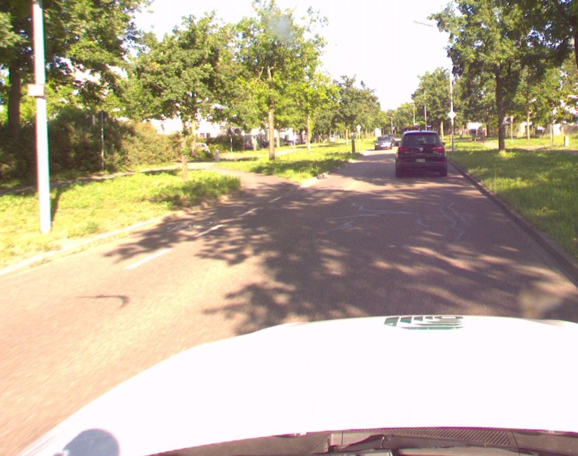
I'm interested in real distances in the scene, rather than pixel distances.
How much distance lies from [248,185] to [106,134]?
14.7 metres

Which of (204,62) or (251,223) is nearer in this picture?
(251,223)

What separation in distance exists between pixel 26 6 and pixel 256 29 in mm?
16045

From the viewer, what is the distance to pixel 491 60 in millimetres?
18610

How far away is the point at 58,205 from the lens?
1279 cm

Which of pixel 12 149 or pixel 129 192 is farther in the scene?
pixel 12 149

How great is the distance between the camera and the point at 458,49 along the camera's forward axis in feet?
65.1

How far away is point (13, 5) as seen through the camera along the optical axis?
32.0 feet

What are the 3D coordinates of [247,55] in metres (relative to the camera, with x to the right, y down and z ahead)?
(-2.13, -8.83, 25.56)

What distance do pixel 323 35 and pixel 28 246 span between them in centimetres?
2148

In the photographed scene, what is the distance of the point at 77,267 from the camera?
7643mm

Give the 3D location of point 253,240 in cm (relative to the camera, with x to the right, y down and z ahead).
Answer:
(-46, 16, 797)

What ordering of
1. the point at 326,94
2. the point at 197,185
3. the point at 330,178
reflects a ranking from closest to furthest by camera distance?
the point at 197,185 → the point at 330,178 → the point at 326,94

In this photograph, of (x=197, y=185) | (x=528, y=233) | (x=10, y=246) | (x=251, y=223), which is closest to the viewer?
(x=528, y=233)

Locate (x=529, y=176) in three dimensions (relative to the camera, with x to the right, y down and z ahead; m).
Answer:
(6.35, -1.21, 11.84)

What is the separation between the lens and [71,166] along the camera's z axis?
82.0 feet

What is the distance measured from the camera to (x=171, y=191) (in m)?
14.6

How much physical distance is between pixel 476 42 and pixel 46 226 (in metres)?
18.5

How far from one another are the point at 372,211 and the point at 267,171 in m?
11.9

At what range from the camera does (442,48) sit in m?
22.3

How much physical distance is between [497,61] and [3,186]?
1918cm

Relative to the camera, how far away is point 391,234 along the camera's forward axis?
7354 millimetres
